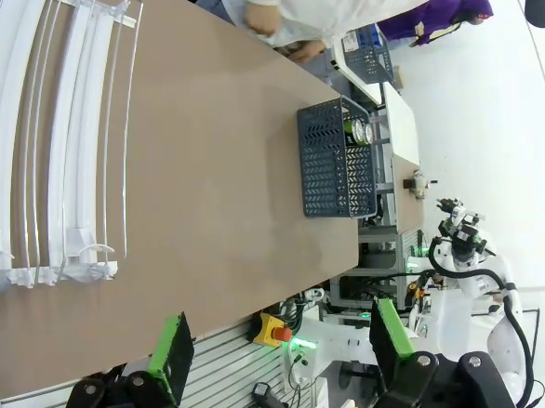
Prompt: For point (445, 297) and point (278, 118), whose distance to the camera is larger? Answer in a sentence.
Response: Of point (445, 297) and point (278, 118), the more distant from the viewpoint is point (445, 297).

Prompt: Checking: how far is point (11, 207) from my camera right now? Answer in a sentence.
Response: Point (11, 207) is at a depth of 299 millimeters.

Prompt: Estimate the camera's range to point (498, 211). Answer in a sentence.
Response: The range from the camera to point (498, 211) is 3145 millimeters.

Prompt: Depth check: which is nearer the camera, point (262, 47) or point (355, 377)? Answer in a sentence.
Response: Between point (262, 47) and point (355, 377), the one that comes first in depth is point (262, 47).

Prompt: Say the depth of point (123, 323). Answer in a sentence.
Response: The camera is separated from point (123, 323) by 414 millimeters.

Prompt: how far is it point (498, 211) to point (11, 207)
Answer in a sentence.
Response: The direct distance between point (498, 211) and point (11, 207) works out to 3973 millimeters.

